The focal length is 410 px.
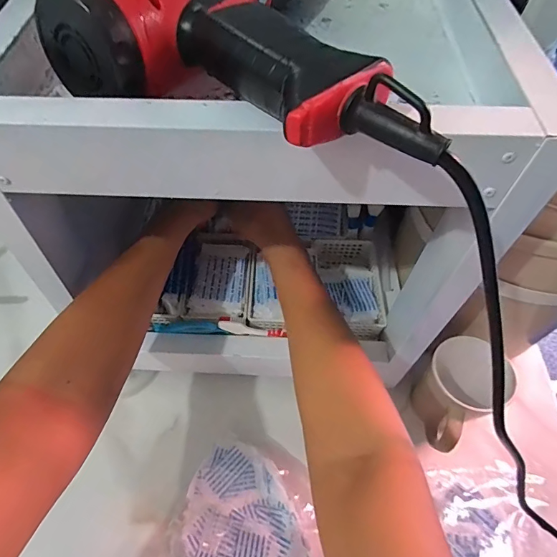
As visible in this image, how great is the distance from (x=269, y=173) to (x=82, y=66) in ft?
0.408

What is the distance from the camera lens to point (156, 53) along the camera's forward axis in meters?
0.230

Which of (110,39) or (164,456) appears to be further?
(164,456)

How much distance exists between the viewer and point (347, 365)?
311mm

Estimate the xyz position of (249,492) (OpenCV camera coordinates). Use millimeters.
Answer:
(-32, 226, 427)

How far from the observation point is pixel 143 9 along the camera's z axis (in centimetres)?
22.0

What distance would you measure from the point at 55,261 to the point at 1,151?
0.102 meters

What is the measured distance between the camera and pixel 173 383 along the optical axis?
50.1 centimetres

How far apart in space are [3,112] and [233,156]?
0.128 metres

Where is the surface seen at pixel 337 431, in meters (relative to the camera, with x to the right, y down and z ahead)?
(0.040, 0.108, 0.291)

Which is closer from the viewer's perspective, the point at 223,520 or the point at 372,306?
the point at 223,520

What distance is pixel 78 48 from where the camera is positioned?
0.736 feet

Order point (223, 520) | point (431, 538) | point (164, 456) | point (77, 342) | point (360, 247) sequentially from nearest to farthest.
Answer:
point (431, 538) → point (77, 342) → point (223, 520) → point (164, 456) → point (360, 247)

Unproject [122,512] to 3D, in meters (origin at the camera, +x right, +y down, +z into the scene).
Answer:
(-0.167, 0.249, 0.416)

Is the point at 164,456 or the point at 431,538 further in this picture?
the point at 164,456

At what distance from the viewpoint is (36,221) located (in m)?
0.275

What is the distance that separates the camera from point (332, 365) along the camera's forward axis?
0.316 m

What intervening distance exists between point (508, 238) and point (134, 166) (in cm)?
23.9

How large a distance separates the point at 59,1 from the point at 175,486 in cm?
43.9

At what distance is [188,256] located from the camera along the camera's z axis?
49.6cm

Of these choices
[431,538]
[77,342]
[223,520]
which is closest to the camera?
[431,538]

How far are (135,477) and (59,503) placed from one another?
82 millimetres

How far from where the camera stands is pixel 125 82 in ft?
0.737
